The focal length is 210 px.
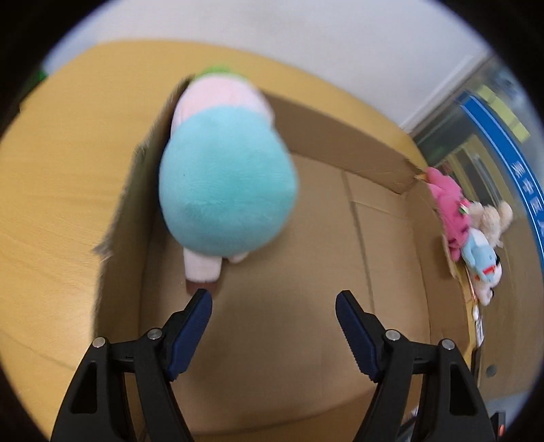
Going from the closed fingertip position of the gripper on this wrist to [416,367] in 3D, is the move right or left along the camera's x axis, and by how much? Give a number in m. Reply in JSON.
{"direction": "right", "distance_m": 0.059}

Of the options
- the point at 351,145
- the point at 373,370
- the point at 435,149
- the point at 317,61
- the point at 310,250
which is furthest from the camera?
the point at 435,149

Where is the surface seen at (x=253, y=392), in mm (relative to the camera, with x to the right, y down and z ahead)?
(-16, 133, 142)

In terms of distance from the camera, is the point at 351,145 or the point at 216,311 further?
the point at 351,145

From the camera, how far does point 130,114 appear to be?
8.03 inches

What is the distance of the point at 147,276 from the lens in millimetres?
146

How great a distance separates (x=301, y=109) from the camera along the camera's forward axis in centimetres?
21.7

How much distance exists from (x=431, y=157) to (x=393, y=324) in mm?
902

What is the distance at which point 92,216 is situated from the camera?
14.4cm

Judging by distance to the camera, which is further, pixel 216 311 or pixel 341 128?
pixel 341 128

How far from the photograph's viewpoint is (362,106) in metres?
0.607

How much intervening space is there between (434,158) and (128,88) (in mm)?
1111

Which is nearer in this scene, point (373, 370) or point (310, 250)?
point (373, 370)

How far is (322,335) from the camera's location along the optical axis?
0.624ft

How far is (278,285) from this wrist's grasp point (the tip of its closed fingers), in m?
0.064

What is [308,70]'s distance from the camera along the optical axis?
53.8cm

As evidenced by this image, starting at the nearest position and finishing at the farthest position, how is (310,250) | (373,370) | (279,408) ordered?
1. (373,370)
2. (279,408)
3. (310,250)

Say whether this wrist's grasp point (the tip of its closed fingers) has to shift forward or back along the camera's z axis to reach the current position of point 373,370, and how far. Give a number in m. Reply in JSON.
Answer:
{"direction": "back", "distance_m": 0.068}

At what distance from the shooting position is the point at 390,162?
0.303m

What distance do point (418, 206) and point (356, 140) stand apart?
0.675ft

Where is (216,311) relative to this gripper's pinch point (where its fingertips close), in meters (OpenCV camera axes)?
(-0.046, 0.027, 0.029)

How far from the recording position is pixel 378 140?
0.867 ft

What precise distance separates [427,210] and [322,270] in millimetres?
280

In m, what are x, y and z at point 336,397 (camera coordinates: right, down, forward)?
(0.067, 0.171, 0.166)

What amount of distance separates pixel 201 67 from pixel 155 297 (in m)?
0.445

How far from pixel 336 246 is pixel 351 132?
0.158 metres

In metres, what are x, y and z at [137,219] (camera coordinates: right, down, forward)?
(-0.091, -0.011, 0.120)
